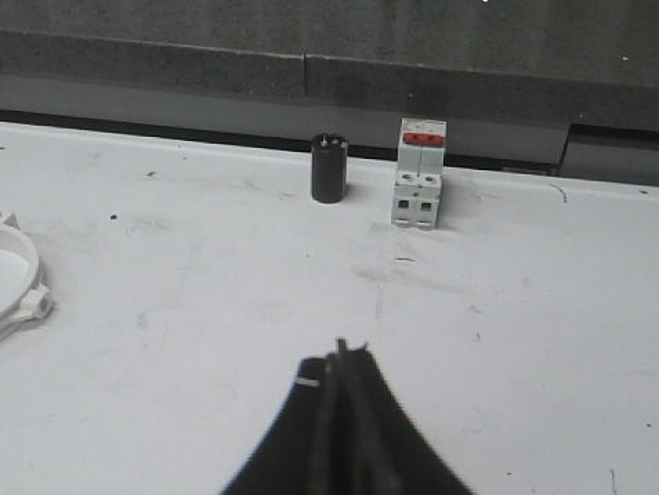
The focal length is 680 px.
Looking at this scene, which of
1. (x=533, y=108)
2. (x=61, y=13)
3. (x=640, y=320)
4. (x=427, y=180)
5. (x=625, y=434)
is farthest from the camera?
(x=61, y=13)

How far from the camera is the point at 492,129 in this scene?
585mm

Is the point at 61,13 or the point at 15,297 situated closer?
the point at 15,297

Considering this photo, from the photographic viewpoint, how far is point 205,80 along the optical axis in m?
0.583

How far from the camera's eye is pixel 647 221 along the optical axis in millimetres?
550

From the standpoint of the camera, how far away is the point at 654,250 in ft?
1.709

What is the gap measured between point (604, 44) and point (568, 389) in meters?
0.318

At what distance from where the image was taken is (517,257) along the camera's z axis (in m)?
0.512

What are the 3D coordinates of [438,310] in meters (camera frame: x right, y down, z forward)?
(0.075, 0.043, 0.469)

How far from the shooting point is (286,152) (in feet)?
2.027

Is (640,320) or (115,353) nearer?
(115,353)

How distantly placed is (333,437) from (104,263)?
1.455 ft

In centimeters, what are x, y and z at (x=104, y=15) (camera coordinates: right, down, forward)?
(-20.3, -20.9, 60.9)

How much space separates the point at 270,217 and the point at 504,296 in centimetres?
19.1

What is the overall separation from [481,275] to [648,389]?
5.12 inches

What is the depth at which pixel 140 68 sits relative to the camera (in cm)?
58.6

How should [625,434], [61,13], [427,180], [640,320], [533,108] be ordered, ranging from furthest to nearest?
1. [61,13]
2. [533,108]
3. [427,180]
4. [640,320]
5. [625,434]

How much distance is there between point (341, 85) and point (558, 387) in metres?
0.296

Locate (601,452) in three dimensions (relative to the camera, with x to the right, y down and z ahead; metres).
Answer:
(0.151, 0.114, 0.387)

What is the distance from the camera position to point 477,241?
1.725 ft

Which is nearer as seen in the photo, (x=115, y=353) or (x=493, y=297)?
(x=115, y=353)

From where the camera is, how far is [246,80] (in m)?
0.576

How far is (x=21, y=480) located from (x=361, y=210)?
1.006ft
